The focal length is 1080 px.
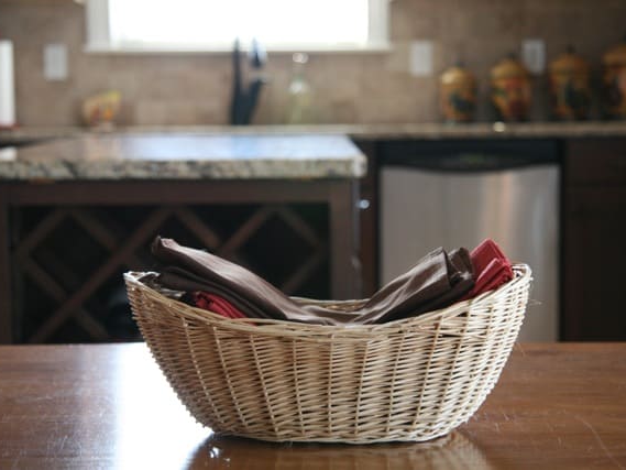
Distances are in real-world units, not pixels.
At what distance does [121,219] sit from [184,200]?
415 mm

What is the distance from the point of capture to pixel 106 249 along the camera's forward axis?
8.23 ft

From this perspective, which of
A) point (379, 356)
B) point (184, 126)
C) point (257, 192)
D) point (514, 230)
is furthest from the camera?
point (184, 126)

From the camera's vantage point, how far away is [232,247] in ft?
7.40

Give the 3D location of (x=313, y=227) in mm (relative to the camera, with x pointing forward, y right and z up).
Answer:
(2551, 0, 18)

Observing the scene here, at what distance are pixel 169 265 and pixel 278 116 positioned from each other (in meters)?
3.94

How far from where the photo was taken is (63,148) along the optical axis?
286cm

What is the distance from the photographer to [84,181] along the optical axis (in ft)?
7.39

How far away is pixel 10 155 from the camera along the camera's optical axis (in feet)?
8.07

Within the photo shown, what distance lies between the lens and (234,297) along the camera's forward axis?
81 centimetres

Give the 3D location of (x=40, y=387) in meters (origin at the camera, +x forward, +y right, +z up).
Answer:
(0.96, -0.24, -0.14)

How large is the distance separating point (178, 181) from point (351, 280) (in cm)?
41

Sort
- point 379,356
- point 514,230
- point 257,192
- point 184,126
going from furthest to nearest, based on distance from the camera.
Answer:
point 184,126
point 514,230
point 257,192
point 379,356

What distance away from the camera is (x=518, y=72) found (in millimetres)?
4480

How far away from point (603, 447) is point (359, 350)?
19cm

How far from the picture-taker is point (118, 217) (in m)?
2.61

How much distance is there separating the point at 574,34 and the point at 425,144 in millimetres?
1113

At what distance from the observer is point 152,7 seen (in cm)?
480

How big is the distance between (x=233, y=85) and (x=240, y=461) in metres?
4.05

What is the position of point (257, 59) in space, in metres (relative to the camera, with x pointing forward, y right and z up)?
(4.48, -0.23, 0.73)

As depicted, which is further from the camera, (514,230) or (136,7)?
(136,7)

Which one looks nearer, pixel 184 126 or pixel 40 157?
pixel 40 157

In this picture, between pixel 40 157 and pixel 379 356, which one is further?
pixel 40 157
